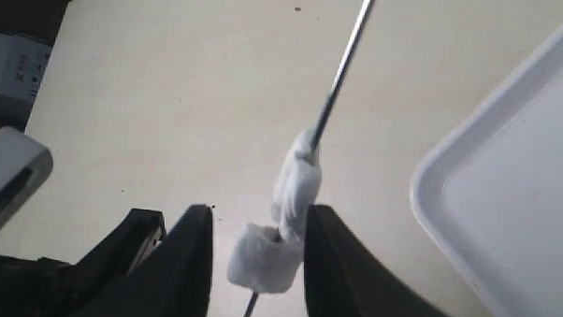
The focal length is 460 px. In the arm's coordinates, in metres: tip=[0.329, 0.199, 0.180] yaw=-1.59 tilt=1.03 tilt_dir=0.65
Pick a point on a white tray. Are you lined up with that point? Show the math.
White tray: pixel (486, 190)
Spot straight below the gripper: (515, 274)
Error right in the image ≈ -0.008 m
Error up in the image ≈ 0.047 m
Image right, in the arm's axes = (cos(yaw), sin(yaw)) = (cos(-1.59), sin(-1.59)) = (-0.019, -1.000)
Image up, in the arm's axes = (-sin(yaw), cos(yaw)) = (1.000, -0.019)
Move = error right * image right + error up * image up = -0.008 * (-0.019, -1.000) + 0.047 * (1.000, -0.019) = (0.047, 0.007) m
New position = tip + move = (0.329, 0.199) + (0.047, 0.007) = (0.376, 0.206) m
Length of the move = sqrt(0.047^2 + 0.007^2) = 0.048 m
Lined up (within 0.02 m)? 0.048 >= 0.02, so no
